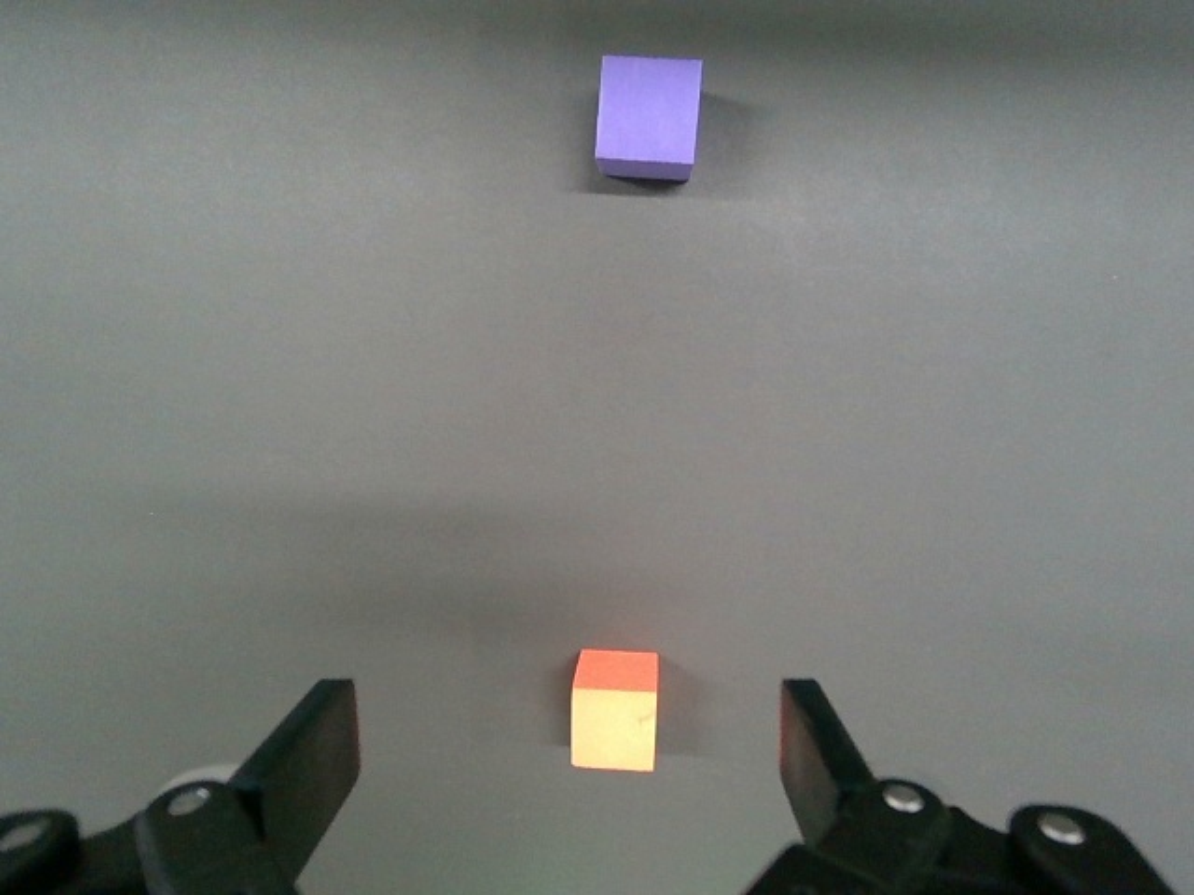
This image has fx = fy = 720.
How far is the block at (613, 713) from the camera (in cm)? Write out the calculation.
Real size: about 8.3 cm
Edges: (611, 768), (616, 650)
Size in the image = sqrt((616 - 611)^2 + (768 - 650)^2) = 118 px
Depth = focal length * real size / size in the image = 720 * 8.3 / 118 = 50.6 cm
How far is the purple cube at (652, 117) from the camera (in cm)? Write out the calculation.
Real size: about 6.1 cm
Edges: (597, 114), (696, 121)
Size in the image = sqrt((696 - 597)^2 + (121 - 114)^2) = 99 px
Depth = focal length * real size / size in the image = 720 * 6.1 / 99 = 44.4 cm
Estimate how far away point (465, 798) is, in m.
0.596
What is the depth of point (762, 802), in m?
0.576
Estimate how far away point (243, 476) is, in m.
0.559
